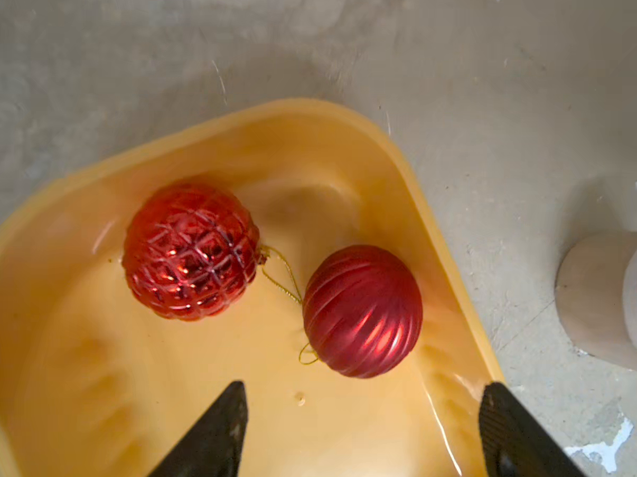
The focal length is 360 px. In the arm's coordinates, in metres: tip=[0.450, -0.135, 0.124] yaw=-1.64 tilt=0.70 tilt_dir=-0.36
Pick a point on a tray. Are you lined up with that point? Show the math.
Tray: at (92, 380)
Spot straight below the gripper: (333, 358)
Error right in the picture ≈ -0.103 m
Error up in the picture ≈ -0.008 m
Picture right, in the arm's axes = (cos(yaw), sin(yaw)) = (cos(-1.64), sin(-1.64)) = (-0.069, -0.998)
Picture up, in the arm's axes = (-sin(yaw), cos(yaw)) = (0.998, -0.069)
Move = error right × picture right + error up × picture up = -0.103 × (-0.069, -0.998) + (-0.008) × (0.998, -0.069) = (-0.001, 0.103) m
New position = tip + move = (0.450, -0.135) + (-0.001, 0.103) = (0.449, -0.032) m
Distance to move = √((-0.001)² + 0.103²) = 0.103 m
Lined up (within 0.02 m)? 0.103 ≥ 0.02, so no
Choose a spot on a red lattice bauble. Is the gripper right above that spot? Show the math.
Red lattice bauble: at (190, 259)
Spot straight below the gripper: (333, 358)
Error right in the picture ≈ -0.059 m
Error up in the picture ≈ 0.039 m
Picture right, in the arm's axes = (cos(yaw), sin(yaw)) = (cos(-1.64), sin(-1.64)) = (-0.069, -0.998)
Picture up, in the arm's axes = (-sin(yaw), cos(yaw)) = (0.998, -0.069)
Move = error right × picture right + error up × picture up = -0.059 × (-0.069, -0.998) + 0.039 × (0.998, -0.069) = (0.043, 0.056) m
New position = tip + move = (0.450, -0.135) + (0.043, 0.056) = (0.493, -0.079) m
Distance to move = √(0.043² + 0.056²) = 0.071 m
Lined up (within 0.02 m)? 0.071 ≥ 0.02, so no
